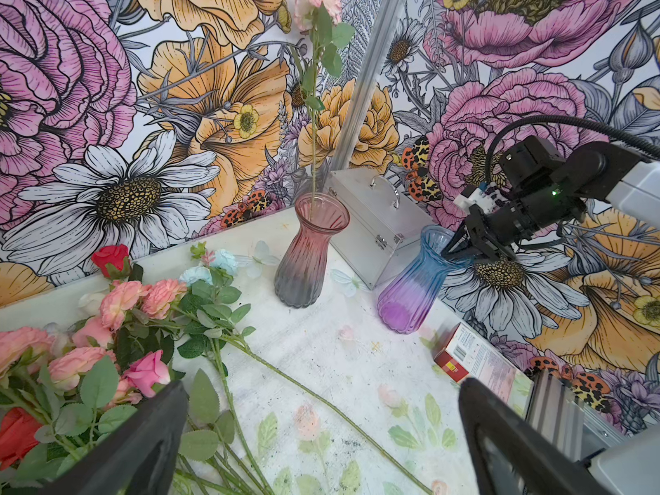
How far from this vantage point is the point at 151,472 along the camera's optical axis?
0.259 feet

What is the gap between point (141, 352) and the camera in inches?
16.64

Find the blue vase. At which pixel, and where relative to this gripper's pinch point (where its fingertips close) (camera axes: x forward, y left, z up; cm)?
[415,292], offset (46.8, -17.2, -3.6)

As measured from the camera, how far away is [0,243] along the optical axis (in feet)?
1.30

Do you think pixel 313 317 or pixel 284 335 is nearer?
pixel 284 335

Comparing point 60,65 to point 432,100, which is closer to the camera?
point 60,65

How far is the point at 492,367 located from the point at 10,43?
2.835 ft

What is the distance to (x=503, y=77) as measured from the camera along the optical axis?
1.824ft

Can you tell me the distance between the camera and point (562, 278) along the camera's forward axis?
23.74 inches

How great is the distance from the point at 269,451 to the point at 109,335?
282 millimetres

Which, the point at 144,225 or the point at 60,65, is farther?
the point at 144,225

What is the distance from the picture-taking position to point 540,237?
60.6 cm

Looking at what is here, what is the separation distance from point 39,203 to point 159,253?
21.2 cm

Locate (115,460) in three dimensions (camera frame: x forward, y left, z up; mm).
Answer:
(63, 48, -45)

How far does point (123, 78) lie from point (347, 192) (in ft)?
1.50

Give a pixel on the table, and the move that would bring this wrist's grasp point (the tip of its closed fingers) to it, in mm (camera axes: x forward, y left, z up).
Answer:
[358,351], offset (468, -58, -147)

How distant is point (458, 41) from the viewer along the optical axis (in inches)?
23.11

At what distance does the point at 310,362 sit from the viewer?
1.701ft

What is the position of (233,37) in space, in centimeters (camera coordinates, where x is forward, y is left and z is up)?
(45.5, 16.2, 33.0)

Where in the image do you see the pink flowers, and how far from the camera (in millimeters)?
(123,299), 403 millimeters
